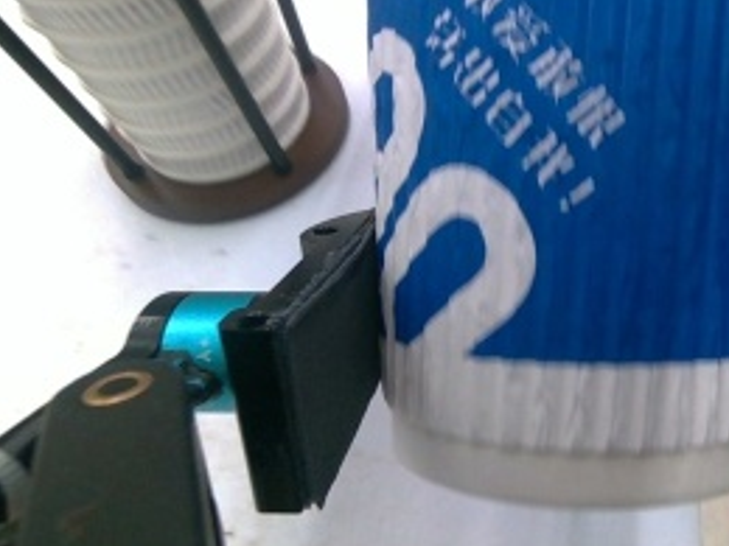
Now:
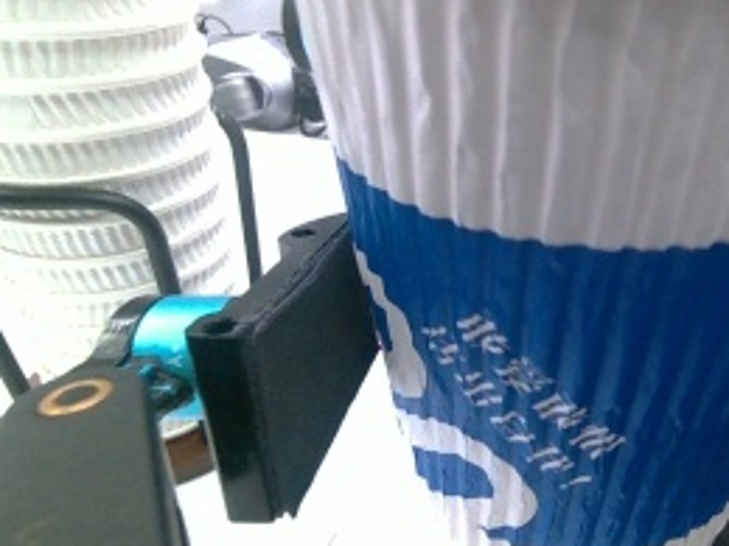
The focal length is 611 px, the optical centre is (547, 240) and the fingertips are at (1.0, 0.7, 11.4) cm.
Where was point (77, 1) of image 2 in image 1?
out of view
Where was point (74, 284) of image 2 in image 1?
[104, 23]
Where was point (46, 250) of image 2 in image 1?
out of view
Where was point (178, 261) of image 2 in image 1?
out of view
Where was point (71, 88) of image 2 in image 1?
out of view
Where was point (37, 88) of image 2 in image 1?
out of view
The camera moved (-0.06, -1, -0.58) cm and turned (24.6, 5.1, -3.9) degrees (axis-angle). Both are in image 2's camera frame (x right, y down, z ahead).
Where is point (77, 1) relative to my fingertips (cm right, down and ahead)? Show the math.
Same point in image 1: out of view, so can't triangulate
Estimated depth ≈ 16.4 cm
Right of the camera ≈ -12.8 cm
Down from the camera ≈ -6.5 cm
From the fingertips = (right, down, depth) - fingertips = (-12.8, -6.5, 16.4) - (1.0, 0.7, 11.4) = (-13.8, -7.2, 5.0) cm
Would the fingertips close on that exact spot? no
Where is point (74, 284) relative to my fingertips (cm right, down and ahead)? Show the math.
Same point in image 1: (104, 23)
Lens distortion: small, but the parallax is too slight for a reliable depth
Estimated depth ≈ 19.9 cm
Right of the camera ≈ -15.6 cm
Down from the camera ≈ 1.4 cm
From the fingertips = (right, down, depth) - fingertips = (-15.6, 1.4, 19.9) - (1.0, 0.7, 11.4) = (-16.6, 0.7, 8.5) cm
Would the fingertips close on that exact spot? no
